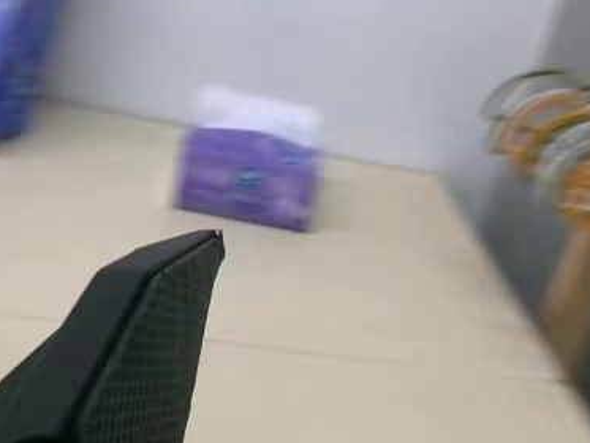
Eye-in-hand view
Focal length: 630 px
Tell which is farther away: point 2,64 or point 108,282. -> Point 2,64
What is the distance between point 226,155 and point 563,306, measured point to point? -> About 30.4 cm
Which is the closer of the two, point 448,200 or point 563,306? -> Point 563,306
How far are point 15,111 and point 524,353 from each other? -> About 46.8 cm
